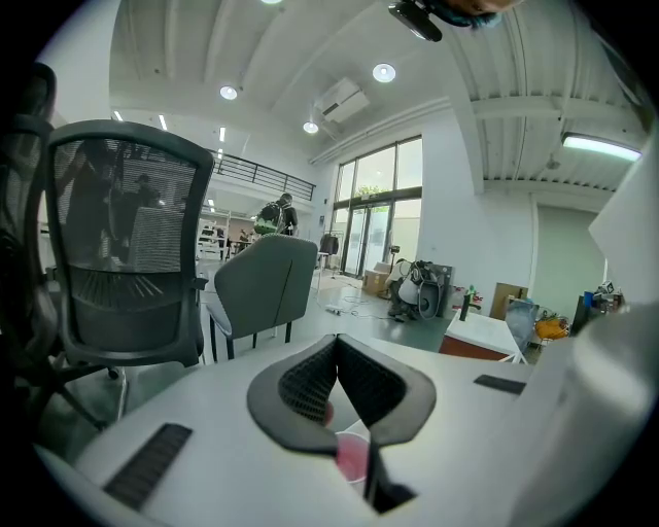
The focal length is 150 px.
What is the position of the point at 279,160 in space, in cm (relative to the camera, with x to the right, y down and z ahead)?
(-174.7, -340.4, 450.7)

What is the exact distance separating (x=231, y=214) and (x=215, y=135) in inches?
100.25

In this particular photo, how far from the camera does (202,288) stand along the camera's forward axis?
380 millimetres

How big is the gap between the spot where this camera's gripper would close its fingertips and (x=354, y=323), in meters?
1.73

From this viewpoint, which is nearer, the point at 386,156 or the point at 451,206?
the point at 451,206

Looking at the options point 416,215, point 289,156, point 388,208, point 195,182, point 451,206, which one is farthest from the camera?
point 289,156

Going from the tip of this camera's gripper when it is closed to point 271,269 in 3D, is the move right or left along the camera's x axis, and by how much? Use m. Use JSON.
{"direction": "left", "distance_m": 0.215}

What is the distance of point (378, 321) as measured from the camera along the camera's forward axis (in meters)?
1.82

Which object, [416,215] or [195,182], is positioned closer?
[195,182]

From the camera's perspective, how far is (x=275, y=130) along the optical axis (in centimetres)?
399.5

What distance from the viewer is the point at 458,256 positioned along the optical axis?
2.52 meters

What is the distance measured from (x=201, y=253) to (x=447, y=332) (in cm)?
561.4

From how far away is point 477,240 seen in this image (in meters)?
2.29

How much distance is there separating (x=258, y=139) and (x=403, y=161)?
4.35m

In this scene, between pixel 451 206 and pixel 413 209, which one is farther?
pixel 413 209

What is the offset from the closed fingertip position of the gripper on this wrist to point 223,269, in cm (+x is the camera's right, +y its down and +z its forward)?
(-35.5, -3.1, 33.3)

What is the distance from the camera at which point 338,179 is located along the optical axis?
17.005ft

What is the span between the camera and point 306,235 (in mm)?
5660

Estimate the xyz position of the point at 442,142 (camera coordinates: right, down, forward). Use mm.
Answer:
(2560, -2790, 2641)

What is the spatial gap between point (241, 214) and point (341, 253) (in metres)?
3.66

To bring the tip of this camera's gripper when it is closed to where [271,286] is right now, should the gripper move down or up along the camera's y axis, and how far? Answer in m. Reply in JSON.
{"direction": "down", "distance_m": 0.036}

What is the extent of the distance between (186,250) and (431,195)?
391.0 centimetres

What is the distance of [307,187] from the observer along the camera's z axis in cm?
540.0

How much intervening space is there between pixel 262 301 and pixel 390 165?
4.84 m

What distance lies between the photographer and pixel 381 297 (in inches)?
114.61

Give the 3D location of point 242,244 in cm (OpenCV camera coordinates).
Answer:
(-263.1, -52.0, 420.2)

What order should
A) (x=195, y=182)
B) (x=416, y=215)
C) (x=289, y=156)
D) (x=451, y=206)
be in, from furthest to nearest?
(x=289, y=156) > (x=416, y=215) > (x=451, y=206) > (x=195, y=182)
